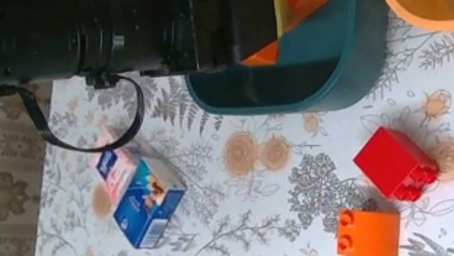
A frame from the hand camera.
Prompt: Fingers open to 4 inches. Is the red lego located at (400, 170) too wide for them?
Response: no

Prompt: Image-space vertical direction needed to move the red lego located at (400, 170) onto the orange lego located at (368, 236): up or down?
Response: down

